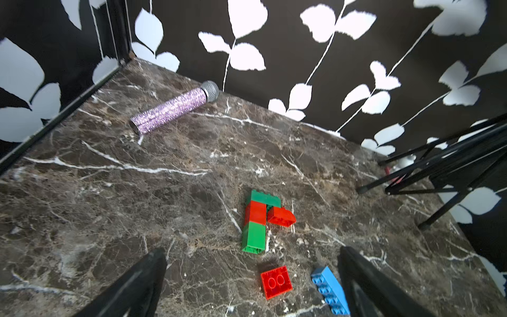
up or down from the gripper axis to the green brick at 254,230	down
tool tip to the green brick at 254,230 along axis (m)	0.15
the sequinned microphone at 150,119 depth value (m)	0.36
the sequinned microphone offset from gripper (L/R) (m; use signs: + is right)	-0.20
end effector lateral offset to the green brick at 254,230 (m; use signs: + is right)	0.01
